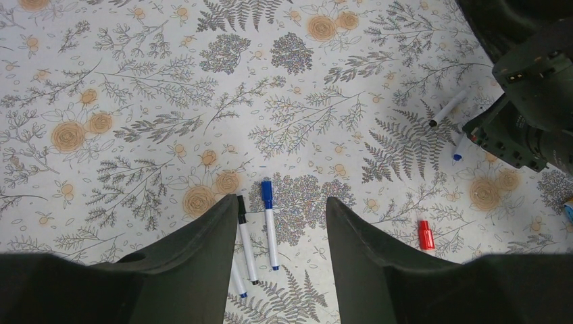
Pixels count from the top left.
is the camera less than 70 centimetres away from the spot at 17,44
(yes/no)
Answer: yes
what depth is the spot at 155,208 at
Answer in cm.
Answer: 34.6 centimetres
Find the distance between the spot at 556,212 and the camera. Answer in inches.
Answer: 15.0 inches
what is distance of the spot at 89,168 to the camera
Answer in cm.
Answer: 34.9 centimetres
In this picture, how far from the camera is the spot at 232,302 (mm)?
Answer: 333 millimetres
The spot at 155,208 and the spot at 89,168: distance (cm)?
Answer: 9.5 centimetres
